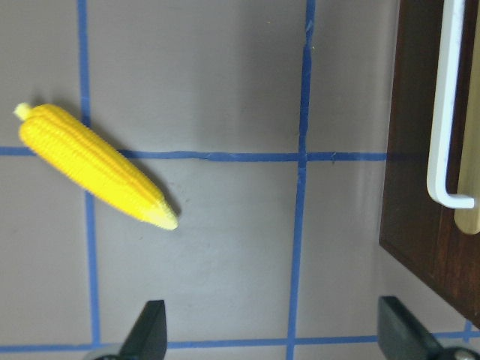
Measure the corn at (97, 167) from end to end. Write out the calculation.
Physical size ≈ 20.7 cm
Edge pixels: (16, 106), (176, 226)
Size in pixels = √((176 - 16)² + (226 - 106)²) = 200 px
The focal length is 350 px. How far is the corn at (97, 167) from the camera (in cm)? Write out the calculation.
Distance = focal length · physical size / size in pixels = 350 · 20.7 / 200 = 36.2 cm
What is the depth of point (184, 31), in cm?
37.9
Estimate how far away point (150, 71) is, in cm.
38.4
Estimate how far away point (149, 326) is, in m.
0.12
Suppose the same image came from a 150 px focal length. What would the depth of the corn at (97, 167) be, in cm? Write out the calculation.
Distance = focal length · physical size / size in pixels = 150 · 20.7 / 200 = 15.5 cm
